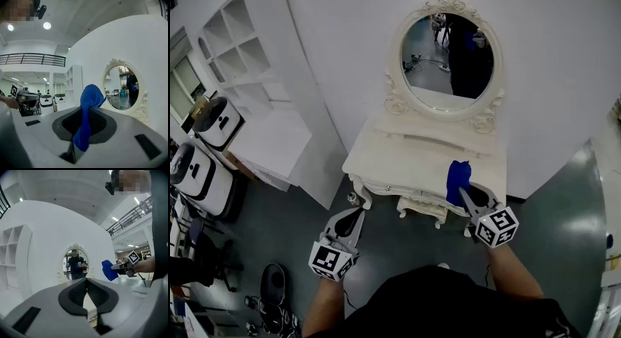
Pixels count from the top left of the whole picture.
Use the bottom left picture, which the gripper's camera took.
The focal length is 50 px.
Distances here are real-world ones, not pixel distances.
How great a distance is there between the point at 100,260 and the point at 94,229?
2.507ft

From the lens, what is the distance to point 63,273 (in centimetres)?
70.1

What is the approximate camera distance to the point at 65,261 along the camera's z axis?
0.811m

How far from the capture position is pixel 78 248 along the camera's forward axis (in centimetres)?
85.8

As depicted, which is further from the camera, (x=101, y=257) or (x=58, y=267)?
(x=101, y=257)

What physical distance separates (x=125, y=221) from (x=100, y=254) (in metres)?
3.186

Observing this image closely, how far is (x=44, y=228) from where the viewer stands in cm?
74.4

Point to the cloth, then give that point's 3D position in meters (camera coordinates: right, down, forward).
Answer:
[109,270], at (0.170, 0.107, 0.301)

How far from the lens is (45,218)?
773mm

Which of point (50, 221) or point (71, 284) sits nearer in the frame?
point (71, 284)

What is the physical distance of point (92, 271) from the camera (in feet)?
2.840

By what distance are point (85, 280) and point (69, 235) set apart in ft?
3.038

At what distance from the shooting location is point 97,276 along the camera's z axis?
0.903 m

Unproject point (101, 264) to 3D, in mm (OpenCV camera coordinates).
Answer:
(362, 219, 996)

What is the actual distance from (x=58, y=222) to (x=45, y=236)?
39.3 centimetres

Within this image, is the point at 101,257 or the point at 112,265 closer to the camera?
the point at 112,265

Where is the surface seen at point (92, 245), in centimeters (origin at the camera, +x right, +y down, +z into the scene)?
(18.9, -18.3, 101.7)

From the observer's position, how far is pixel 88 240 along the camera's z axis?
100.0 centimetres
